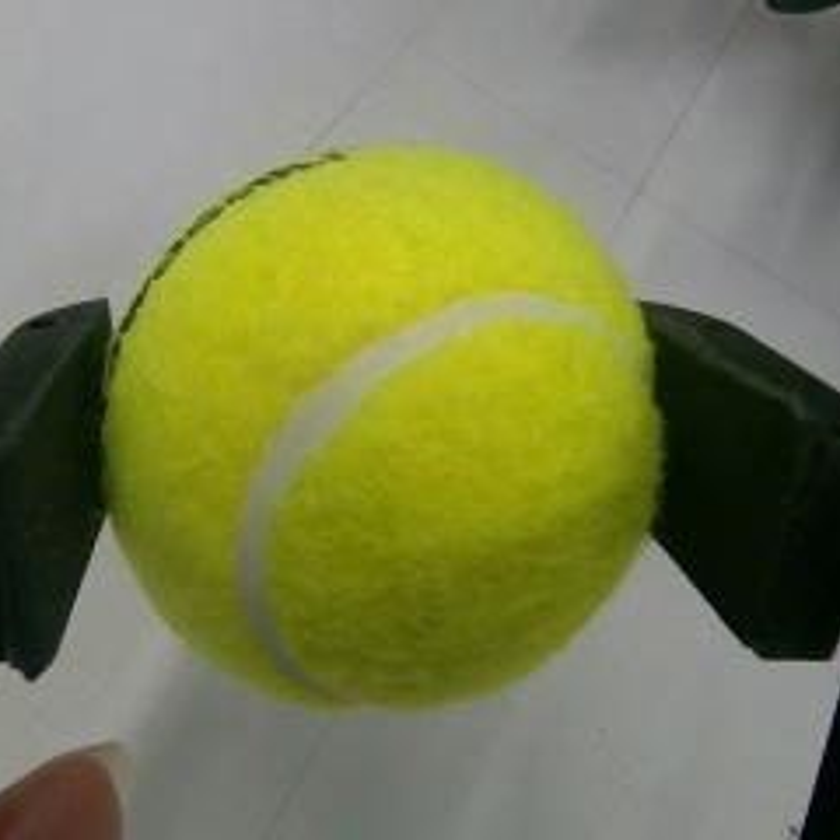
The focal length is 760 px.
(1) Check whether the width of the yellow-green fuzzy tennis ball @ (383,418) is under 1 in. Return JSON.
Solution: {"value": false}
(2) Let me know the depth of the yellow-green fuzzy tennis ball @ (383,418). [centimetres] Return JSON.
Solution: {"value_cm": 7.4}
